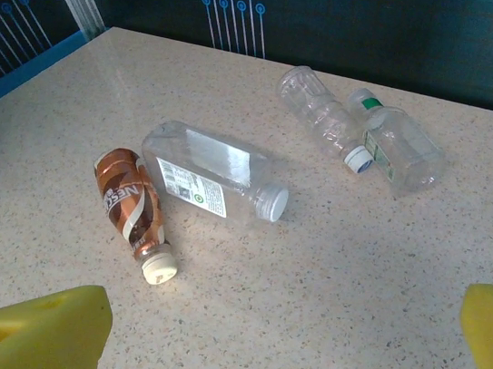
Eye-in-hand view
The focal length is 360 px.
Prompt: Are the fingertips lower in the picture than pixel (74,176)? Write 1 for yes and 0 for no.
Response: 1.

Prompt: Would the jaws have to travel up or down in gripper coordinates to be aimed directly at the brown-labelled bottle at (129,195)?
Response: You'd move down.

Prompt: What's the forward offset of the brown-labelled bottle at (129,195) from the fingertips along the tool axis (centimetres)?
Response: Something like 25.7 centimetres.

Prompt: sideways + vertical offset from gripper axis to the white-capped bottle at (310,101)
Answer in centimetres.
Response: You'd move 3.7 centimetres right and 4.8 centimetres down.

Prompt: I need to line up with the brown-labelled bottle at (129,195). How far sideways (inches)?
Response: For the brown-labelled bottle at (129,195): 6.4 inches left.

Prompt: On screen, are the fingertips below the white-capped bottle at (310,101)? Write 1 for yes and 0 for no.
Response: 1.

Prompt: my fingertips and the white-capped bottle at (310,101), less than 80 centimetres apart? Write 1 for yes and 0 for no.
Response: 1

